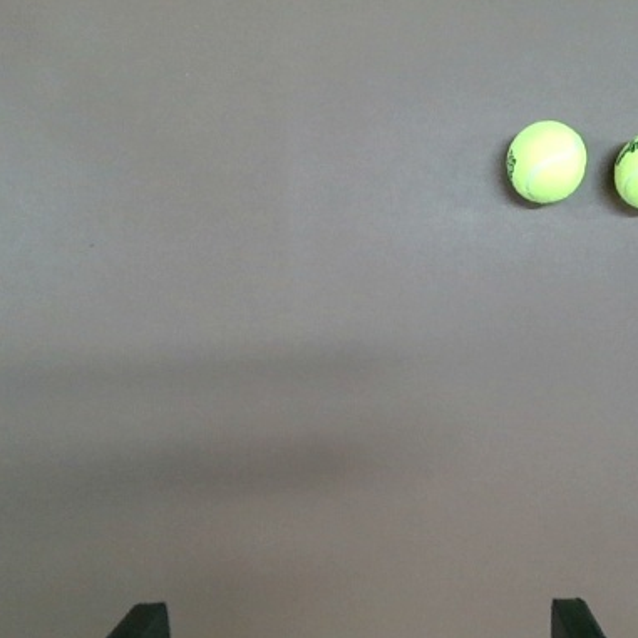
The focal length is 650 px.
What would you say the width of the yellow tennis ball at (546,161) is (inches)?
2.6
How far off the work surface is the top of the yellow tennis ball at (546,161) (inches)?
2.5
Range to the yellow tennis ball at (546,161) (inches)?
21.0
